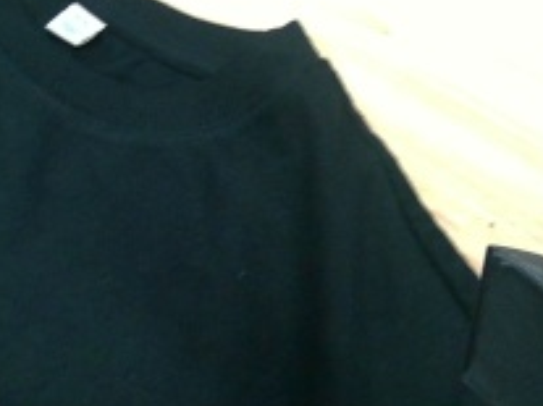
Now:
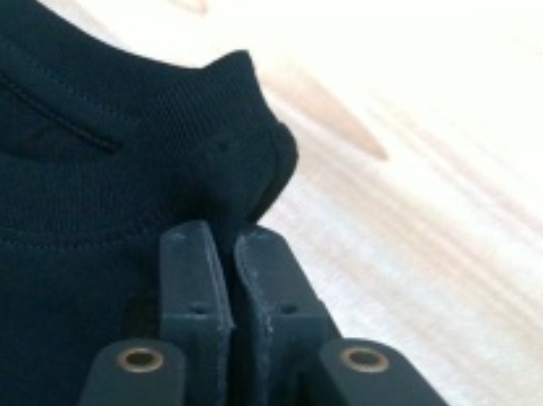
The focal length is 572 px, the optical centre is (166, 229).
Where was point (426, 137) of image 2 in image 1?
[428, 20]
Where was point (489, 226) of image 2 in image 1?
[489, 80]
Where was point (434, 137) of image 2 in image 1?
[435, 19]
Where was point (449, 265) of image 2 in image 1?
[459, 112]
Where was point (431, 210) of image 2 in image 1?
[438, 73]
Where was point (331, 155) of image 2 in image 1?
[350, 40]
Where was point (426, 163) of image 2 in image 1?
[430, 39]
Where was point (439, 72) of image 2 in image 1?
out of view
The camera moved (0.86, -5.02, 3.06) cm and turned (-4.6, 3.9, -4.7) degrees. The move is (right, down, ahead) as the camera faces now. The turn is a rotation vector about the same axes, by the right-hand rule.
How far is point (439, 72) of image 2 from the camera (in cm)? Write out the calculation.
Same point in image 1: out of view, so can't triangulate
Depth ~ 17.6 cm
